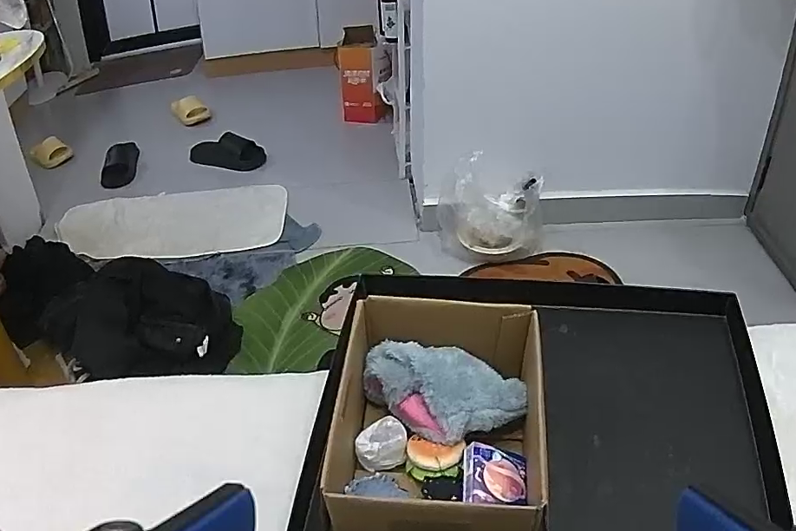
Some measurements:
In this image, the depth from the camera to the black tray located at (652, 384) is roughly 60 centimetres.
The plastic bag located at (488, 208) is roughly 23 centimetres across.
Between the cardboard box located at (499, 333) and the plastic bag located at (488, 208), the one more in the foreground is the cardboard box.
